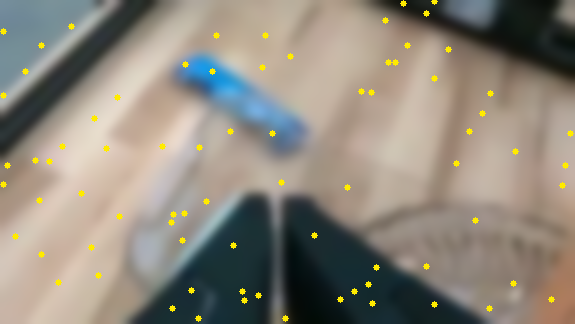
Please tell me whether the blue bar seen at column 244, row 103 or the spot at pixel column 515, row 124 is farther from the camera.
The spot at pixel column 515, row 124 is farther.
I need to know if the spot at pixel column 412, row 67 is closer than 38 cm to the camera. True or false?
false
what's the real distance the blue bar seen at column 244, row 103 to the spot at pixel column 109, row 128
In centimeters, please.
They're about 11.9 cm apart.
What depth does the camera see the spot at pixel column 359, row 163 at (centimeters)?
54.9 cm.
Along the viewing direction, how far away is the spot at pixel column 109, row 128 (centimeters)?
Maybe 50.3 cm.
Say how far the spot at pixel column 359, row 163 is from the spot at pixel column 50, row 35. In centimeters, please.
They're about 143.4 cm apart.
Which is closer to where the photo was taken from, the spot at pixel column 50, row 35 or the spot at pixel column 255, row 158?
The spot at pixel column 255, row 158 is closer to the camera.
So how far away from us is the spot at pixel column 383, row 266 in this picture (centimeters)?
8.0 cm.
